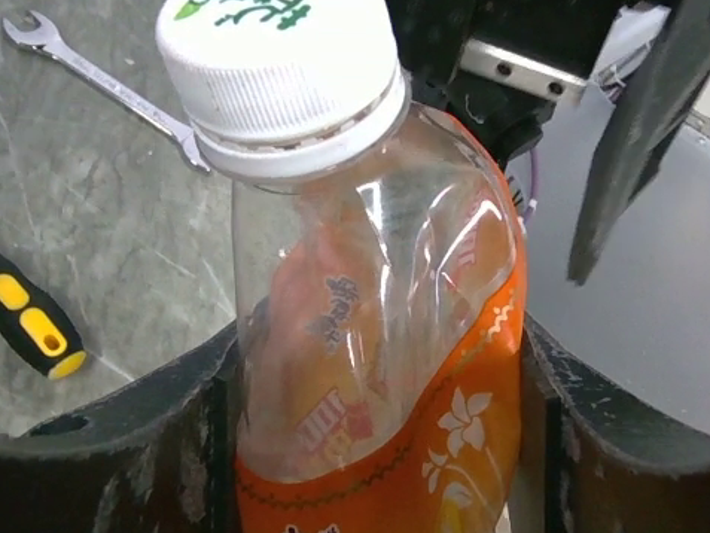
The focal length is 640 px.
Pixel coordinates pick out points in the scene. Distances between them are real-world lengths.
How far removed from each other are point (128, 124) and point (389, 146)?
0.401 m

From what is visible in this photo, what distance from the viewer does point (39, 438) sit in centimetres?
7.5

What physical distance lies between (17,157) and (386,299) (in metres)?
0.386

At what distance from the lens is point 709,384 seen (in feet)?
2.078

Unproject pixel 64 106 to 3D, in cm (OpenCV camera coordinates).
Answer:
(-19.3, -10.8, 44.7)

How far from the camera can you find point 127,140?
45.7cm

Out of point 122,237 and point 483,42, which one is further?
point 122,237

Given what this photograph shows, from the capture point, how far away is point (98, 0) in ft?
1.629

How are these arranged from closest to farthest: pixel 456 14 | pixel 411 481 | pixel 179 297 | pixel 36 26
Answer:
pixel 411 481 < pixel 456 14 < pixel 179 297 < pixel 36 26

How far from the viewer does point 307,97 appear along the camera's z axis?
0.300ft

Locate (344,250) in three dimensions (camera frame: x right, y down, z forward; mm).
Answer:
(-1, -3, 107)

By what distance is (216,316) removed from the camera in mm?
433

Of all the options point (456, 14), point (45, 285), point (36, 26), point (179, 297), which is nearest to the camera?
point (456, 14)

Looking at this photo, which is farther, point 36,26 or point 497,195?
point 36,26

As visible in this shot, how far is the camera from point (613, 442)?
0.222 ft

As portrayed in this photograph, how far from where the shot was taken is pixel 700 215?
30.27 inches

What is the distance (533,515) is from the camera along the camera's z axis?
0.095 metres

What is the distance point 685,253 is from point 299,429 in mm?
727

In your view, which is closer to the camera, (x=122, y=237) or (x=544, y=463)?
(x=544, y=463)

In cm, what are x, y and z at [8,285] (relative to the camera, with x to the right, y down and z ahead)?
(-18.2, 0.9, 36.1)

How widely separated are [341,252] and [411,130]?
0.081ft

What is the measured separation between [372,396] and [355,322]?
1.2cm

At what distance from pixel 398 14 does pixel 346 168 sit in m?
0.131
